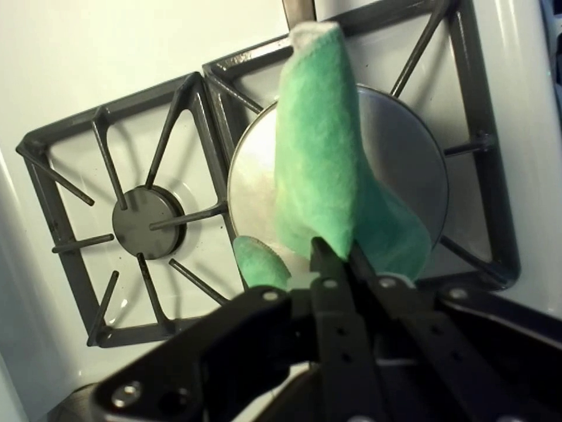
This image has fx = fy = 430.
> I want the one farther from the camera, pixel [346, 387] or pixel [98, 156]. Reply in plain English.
It's pixel [98, 156].
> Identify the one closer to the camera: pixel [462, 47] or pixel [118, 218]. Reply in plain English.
That's pixel [462, 47].
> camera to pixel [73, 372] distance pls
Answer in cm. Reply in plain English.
Maybe 53.4 cm.
